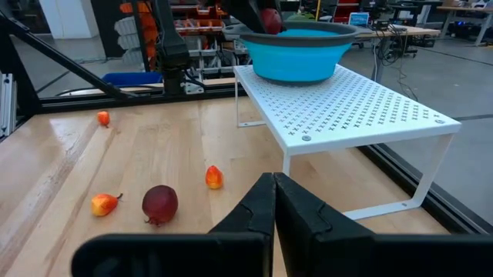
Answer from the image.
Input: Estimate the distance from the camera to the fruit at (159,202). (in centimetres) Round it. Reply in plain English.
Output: From the look of it, the fruit at (159,202) is 33 cm from the camera.
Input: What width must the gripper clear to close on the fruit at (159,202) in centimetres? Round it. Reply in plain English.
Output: To grasp the fruit at (159,202), the gripper must open about 5 cm.
